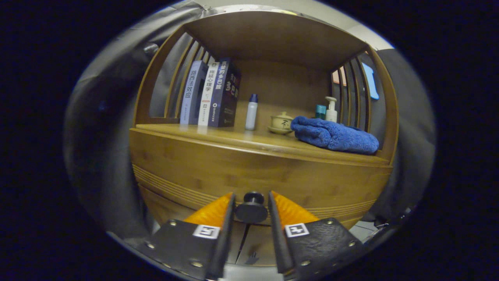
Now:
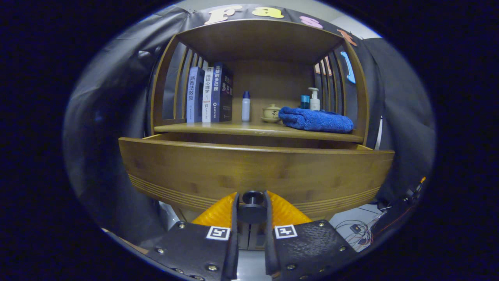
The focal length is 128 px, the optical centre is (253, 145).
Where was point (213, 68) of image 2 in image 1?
[219, 64]
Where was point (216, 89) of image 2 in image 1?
[218, 87]
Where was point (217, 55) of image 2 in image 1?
[225, 52]
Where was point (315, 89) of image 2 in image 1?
[333, 99]
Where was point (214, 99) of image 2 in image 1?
[214, 99]
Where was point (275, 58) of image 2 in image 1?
[291, 61]
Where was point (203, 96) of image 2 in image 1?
[202, 95]
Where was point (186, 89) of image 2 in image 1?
[185, 85]
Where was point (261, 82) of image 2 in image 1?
[272, 86]
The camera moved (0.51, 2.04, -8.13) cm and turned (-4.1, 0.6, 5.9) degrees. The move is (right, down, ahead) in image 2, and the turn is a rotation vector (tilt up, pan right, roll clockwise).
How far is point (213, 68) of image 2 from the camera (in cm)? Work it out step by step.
Same point in image 1: (219, 64)
Lens distortion: too large to triangulate
Depth ≈ 37.2 cm
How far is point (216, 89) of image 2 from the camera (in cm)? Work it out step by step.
Same point in image 1: (218, 87)
Lens distortion: too large to triangulate
Depth ≈ 39.1 cm
